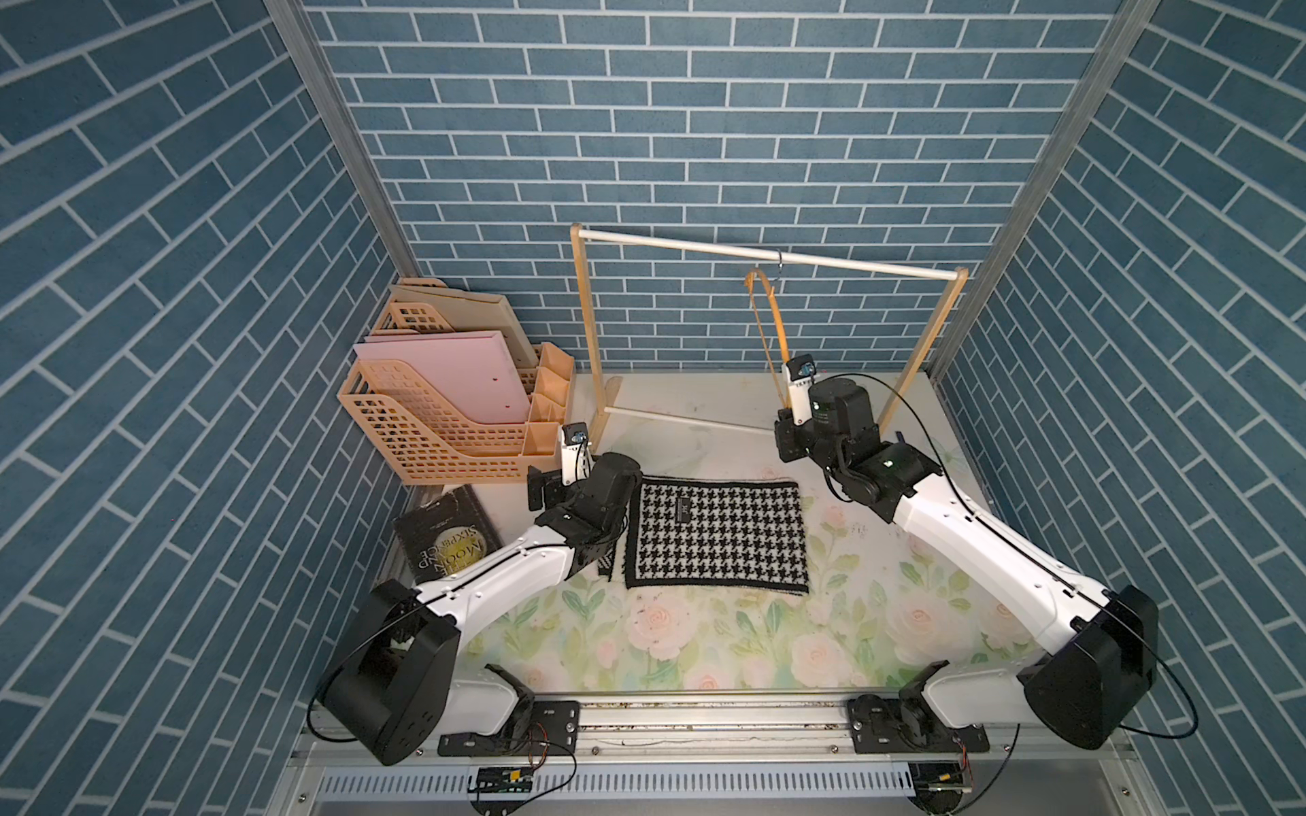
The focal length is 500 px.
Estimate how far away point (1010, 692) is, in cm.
51.1
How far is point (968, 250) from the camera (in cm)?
102.3
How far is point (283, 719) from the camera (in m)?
0.719
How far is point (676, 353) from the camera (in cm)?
122.9
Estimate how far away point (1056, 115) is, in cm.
83.1
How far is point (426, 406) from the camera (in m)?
0.970
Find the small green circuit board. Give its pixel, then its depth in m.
(490, 778), 0.733 m
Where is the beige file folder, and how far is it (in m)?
(469, 311), 0.966 m
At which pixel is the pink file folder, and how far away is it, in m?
(472, 377), 0.929 m
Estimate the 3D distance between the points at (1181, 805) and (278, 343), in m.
1.380
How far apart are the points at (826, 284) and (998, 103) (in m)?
0.400
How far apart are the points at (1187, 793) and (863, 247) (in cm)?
168.3
